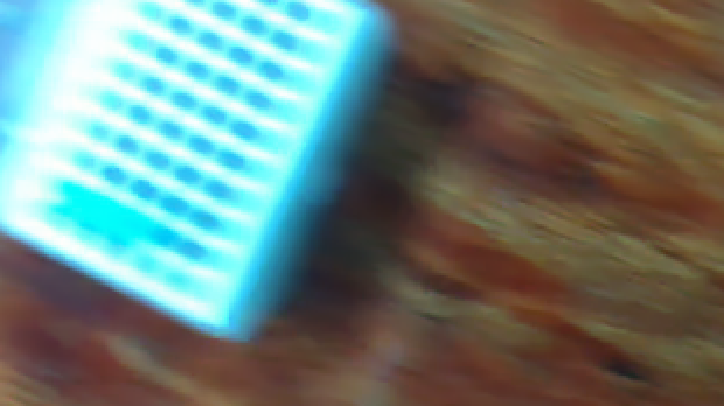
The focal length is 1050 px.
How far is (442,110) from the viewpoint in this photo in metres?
0.389

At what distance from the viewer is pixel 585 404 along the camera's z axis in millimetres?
386

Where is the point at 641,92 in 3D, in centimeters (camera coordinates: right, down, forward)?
(10.2, -4.1, 37.9)

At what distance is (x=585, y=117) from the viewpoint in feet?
1.254

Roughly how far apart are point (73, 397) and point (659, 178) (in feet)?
0.765

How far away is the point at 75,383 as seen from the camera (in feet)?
1.343

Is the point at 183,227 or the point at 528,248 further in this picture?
the point at 528,248

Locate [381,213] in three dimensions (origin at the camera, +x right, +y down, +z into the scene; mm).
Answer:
(7, 4, 393)

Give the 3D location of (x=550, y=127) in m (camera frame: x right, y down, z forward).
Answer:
(0.069, -0.028, 0.384)

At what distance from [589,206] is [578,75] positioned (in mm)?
49

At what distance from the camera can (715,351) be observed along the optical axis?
379 mm

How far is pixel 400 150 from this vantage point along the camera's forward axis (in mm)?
391

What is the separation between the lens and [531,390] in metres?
0.388

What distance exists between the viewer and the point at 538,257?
15.21 inches

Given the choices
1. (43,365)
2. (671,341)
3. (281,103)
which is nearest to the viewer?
(281,103)

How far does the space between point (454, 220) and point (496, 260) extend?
0.021 metres

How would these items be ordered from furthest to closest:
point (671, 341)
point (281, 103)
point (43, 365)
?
1. point (43, 365)
2. point (671, 341)
3. point (281, 103)

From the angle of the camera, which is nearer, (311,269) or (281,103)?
(281,103)

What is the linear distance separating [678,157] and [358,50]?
4.91 inches

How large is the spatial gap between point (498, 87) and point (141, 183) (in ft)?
0.434

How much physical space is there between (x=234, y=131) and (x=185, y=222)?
33 mm

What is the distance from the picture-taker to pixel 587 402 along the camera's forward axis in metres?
0.386

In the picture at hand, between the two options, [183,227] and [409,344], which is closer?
[183,227]
